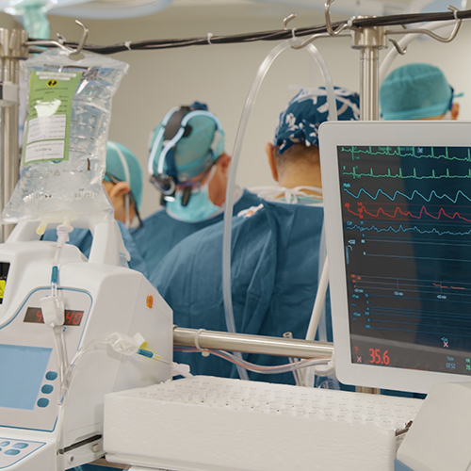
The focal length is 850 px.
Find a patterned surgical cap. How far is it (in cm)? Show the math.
Location: (313, 116)
Edge pixels: (275, 136), (357, 93)
Size in pixels = √((357 − 275)² + (136 − 93)²) = 93 px
True size ≈ 21.7 cm
Depth = focal length × true size / size in pixels = 850 × 21.7 / 93 = 198.3 cm
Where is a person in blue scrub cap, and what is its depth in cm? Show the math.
Location: (263, 249)
Edge pixels: (201, 373), (336, 88)
Size in pixels = √((336 − 201)² + (373 − 88)²) = 315 px
True size ≈ 72.6 cm
Depth = focal length × true size / size in pixels = 850 × 72.6 / 315 = 195.9 cm
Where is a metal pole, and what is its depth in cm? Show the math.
Location: (368, 86)
Edge pixels: (365, 391), (368, 29)
Size in pixels = √((368 − 365)² + (391 − 29)²) = 362 px
True size ≈ 58.0 cm
Depth = focal length × true size / size in pixels = 850 × 58.0 / 362 = 136.2 cm
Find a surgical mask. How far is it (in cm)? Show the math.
Location: (194, 204)
Edge pixels: (171, 216), (208, 196)
Size in pixels = √((208 − 171)² + (216 − 196)²) = 42 px
True size ≈ 13.9 cm
Depth = focal length × true size / size in pixels = 850 × 13.9 / 42 = 281.3 cm
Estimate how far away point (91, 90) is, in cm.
141.5
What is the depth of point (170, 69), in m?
3.038
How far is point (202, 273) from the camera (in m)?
1.977
